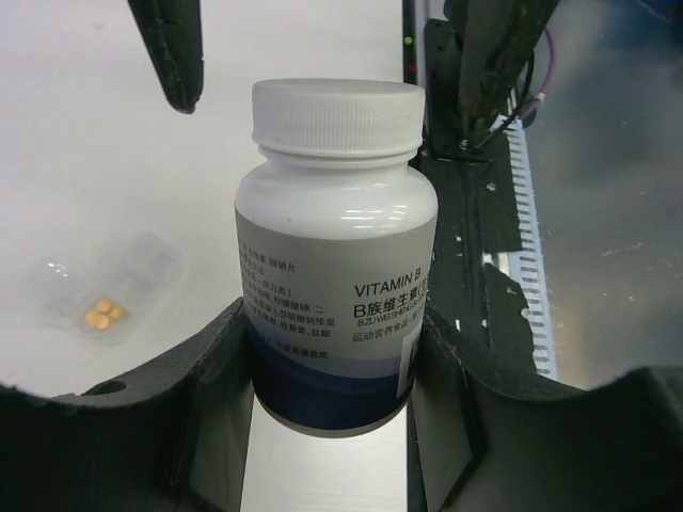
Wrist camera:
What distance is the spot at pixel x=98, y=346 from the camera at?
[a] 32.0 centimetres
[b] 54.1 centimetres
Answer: [a] 32.0 centimetres
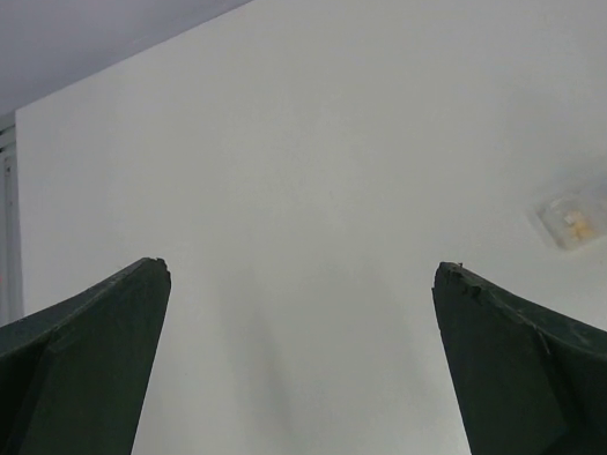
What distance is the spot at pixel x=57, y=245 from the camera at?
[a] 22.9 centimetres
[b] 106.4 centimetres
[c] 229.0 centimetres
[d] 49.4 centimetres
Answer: [d] 49.4 centimetres
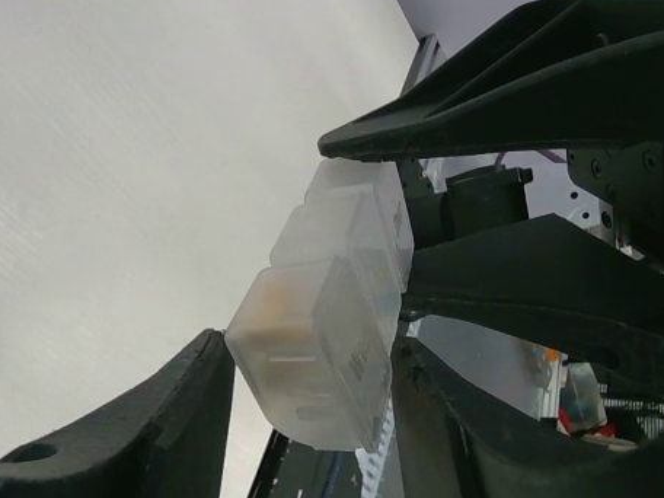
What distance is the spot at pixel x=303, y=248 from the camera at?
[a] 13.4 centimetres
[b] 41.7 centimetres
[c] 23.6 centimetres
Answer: [a] 13.4 centimetres
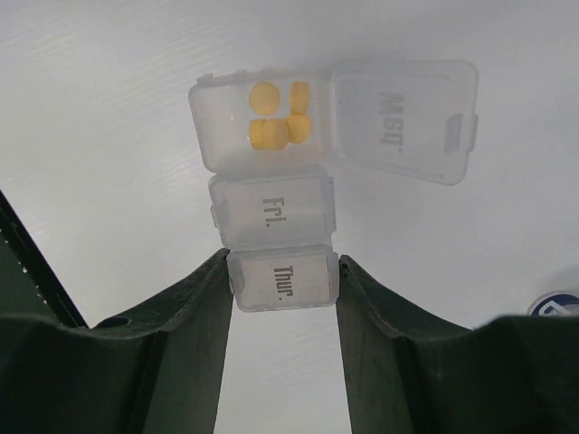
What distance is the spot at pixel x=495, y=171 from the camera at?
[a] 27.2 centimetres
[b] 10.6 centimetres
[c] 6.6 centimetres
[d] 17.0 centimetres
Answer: [a] 27.2 centimetres
